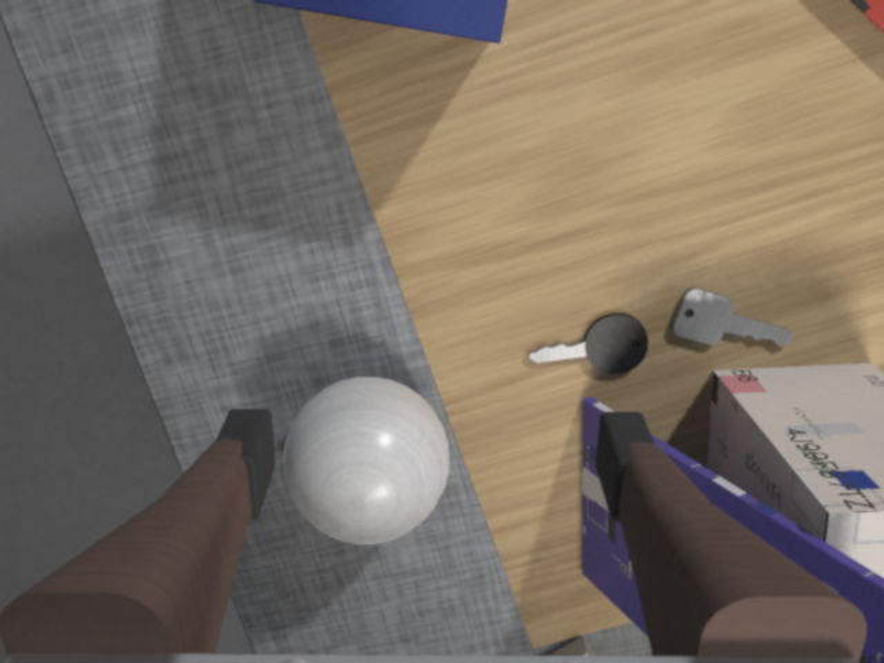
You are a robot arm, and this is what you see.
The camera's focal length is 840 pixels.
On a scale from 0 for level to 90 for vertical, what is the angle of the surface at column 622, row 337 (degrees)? 0
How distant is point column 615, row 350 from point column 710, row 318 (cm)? 4.1
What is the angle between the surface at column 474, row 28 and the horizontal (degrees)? 0
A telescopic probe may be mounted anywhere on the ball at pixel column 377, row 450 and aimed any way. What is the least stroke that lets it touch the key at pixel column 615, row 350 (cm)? 4.8
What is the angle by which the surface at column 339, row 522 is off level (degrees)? 25
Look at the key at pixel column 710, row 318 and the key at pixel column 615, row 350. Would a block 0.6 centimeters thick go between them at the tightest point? Yes.
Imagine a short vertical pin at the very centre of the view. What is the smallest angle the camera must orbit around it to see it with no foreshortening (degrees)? 71
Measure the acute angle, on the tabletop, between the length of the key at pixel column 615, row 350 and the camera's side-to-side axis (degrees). 28
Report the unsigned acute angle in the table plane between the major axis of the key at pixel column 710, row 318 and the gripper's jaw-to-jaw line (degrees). 15
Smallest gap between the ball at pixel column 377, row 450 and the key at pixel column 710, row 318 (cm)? 10.5
